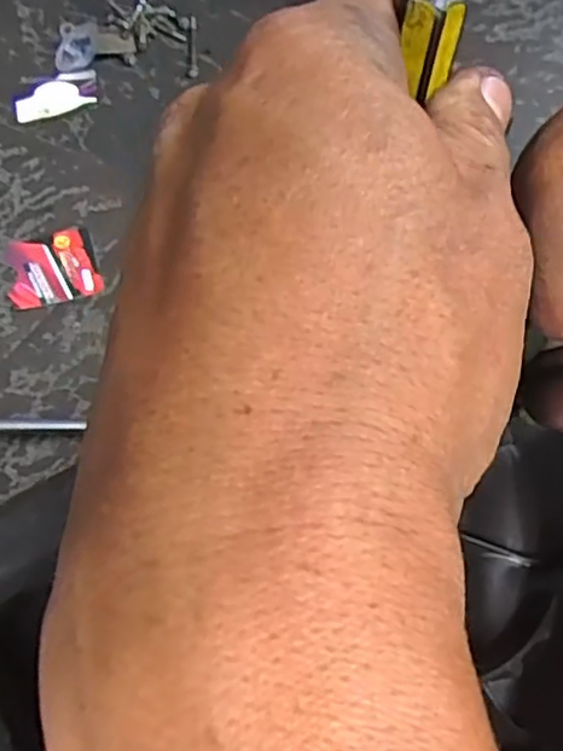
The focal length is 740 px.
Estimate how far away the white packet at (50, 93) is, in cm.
65.0
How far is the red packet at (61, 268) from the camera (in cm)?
54.3
